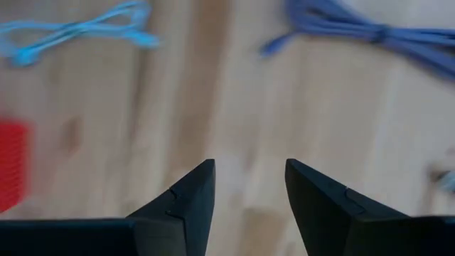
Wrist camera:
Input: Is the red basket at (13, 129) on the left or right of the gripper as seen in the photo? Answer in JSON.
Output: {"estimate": "left"}
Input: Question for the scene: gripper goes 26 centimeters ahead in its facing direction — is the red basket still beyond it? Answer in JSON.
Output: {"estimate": false}
